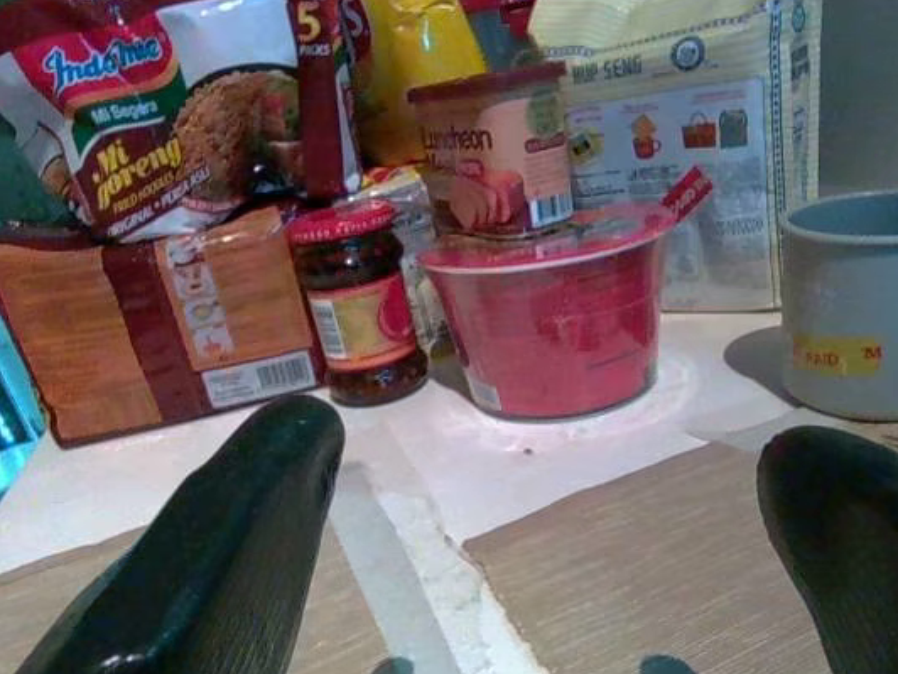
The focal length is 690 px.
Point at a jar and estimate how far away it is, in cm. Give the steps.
Location: (345, 245)
Edges: (338, 206), (379, 403)
Size in pixels = √((379 − 338)² + (403 − 206)²) = 201 px
Real size ≈ 11.0 cm
Depth = focal length × real size / size in pixels = 690 × 11.0 / 201 = 37.8 cm
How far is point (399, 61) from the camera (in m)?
0.401
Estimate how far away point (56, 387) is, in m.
0.389
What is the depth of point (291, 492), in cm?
8.0
